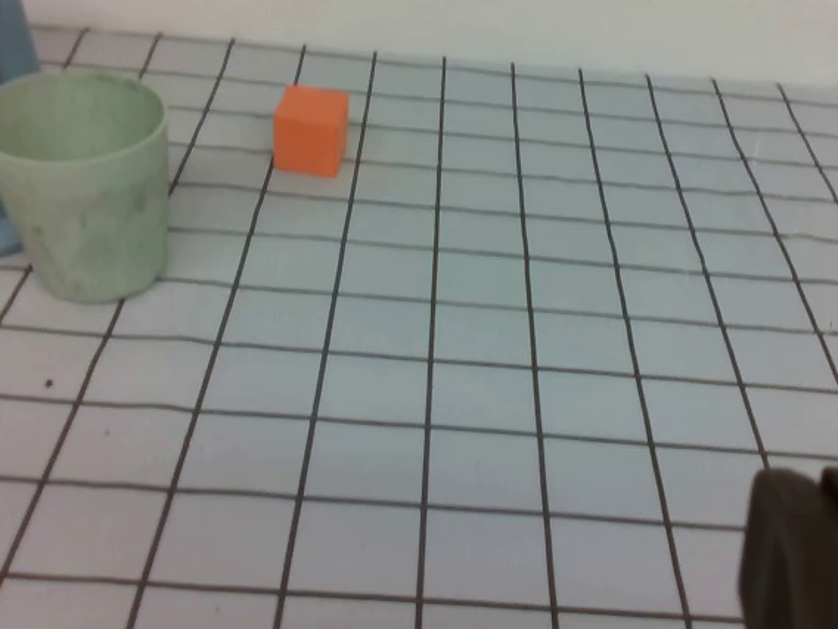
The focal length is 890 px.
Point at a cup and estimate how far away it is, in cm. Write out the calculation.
Position in the image: (83, 186)
Endpoints: (78, 71), (78, 301)
Size in the image = 301 − 71 = 230 px
True size ≈ 10.6 cm
Depth = focal length × true size ÷ size in the image = 890 × 10.6 ÷ 230 = 41.0 cm
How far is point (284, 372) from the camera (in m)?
0.386
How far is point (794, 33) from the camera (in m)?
0.605
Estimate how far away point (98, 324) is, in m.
0.389
